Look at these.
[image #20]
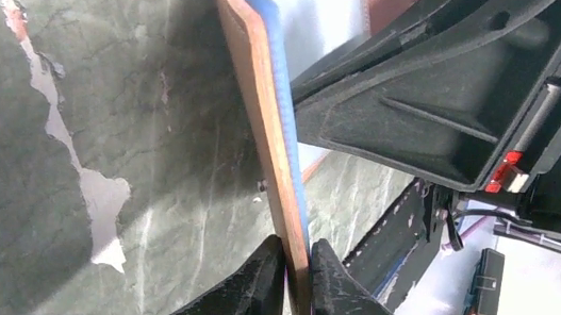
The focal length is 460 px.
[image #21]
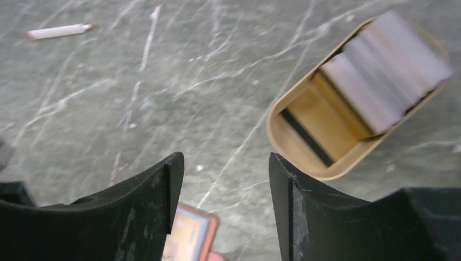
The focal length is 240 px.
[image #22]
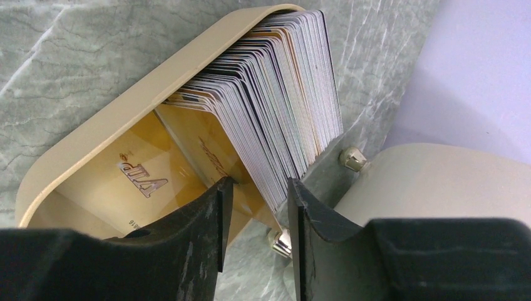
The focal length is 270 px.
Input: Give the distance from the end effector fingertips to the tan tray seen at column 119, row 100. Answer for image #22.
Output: I estimate 8.3cm.
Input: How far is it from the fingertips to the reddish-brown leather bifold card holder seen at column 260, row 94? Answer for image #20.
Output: About 5.7cm straight-line.
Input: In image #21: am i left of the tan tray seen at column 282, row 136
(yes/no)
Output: yes
